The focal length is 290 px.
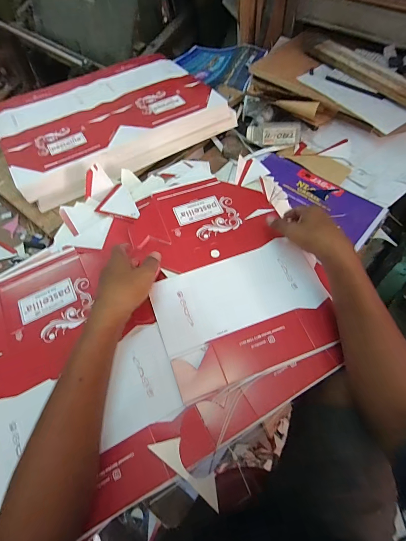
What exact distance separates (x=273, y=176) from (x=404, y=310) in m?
0.43

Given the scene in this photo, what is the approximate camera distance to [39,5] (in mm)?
1336

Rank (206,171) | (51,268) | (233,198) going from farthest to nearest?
(206,171), (233,198), (51,268)

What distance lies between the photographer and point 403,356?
0.37 m

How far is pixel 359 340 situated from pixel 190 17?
132.5 centimetres

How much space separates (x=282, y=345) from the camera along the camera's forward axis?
1.412ft

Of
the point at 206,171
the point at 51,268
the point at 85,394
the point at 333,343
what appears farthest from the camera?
the point at 206,171

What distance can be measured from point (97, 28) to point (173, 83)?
2.139ft

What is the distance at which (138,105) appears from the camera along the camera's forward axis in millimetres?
766

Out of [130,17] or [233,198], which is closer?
[233,198]

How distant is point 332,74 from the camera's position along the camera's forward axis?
0.81 metres

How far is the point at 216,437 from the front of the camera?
14.60 inches

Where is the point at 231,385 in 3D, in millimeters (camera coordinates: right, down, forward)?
(39, 162, 407)

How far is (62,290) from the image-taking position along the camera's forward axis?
1.559 feet

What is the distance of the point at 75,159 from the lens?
2.193ft

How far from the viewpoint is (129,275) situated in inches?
14.80

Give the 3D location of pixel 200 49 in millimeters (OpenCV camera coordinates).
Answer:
(-11, -791, 1047)

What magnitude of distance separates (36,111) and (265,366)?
0.87 meters

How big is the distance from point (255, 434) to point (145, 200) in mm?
923

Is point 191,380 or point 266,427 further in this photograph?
point 266,427

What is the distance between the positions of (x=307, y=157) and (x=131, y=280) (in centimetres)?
61.1

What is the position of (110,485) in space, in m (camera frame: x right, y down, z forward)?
(-0.114, 0.264, 0.352)

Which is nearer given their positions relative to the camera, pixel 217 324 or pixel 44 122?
pixel 217 324
